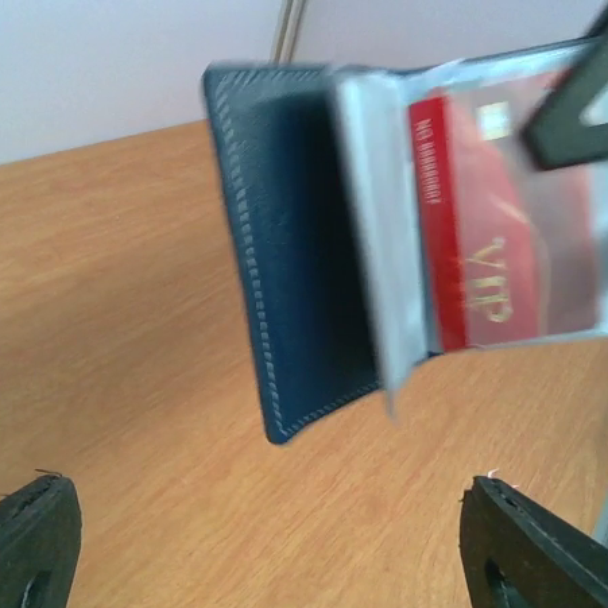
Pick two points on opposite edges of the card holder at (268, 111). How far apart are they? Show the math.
Physical size ≈ 10.0 cm
Opposite edges: (263, 66), (325, 414)
Size in pixels = √((325 - 263)² + (414 - 66)²) = 353 px
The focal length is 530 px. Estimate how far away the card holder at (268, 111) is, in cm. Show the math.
Depth = focal length · physical size / size in pixels = 530 · 10.0 / 353 = 15.0 cm
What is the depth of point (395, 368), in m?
0.147
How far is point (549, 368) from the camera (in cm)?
56.5
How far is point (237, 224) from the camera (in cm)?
13.6
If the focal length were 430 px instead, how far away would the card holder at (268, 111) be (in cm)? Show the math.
Depth = focal length · physical size / size in pixels = 430 · 10.0 / 353 = 12.2 cm
